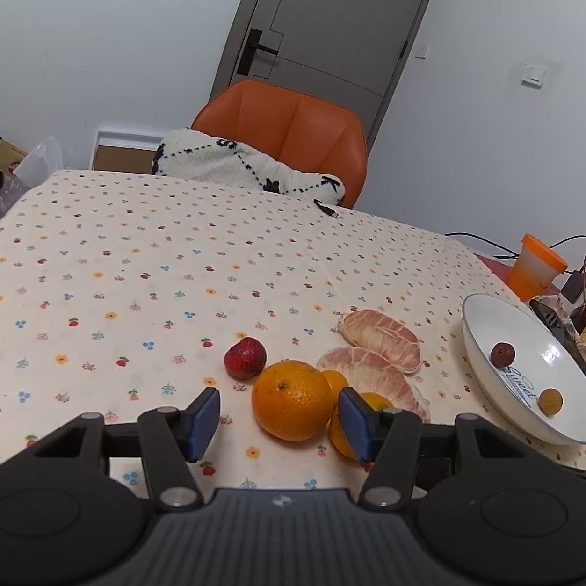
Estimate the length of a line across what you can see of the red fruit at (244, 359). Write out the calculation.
Real span ≈ 2.6 cm
Endpoints: (228, 373), (263, 346)
Apparent span = √((263 − 228)² + (373 − 346)²) = 44 px
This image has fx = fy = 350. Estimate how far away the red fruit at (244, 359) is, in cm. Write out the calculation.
Distance = focal length × real span / apparent span = 350 × 2.6 / 44 = 20.7 cm
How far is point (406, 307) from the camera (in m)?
0.340
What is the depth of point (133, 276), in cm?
24.8
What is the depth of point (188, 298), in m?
0.250
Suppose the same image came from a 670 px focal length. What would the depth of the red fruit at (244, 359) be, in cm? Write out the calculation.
Distance = focal length × real span / apparent span = 670 × 2.6 / 44 = 39.6 cm
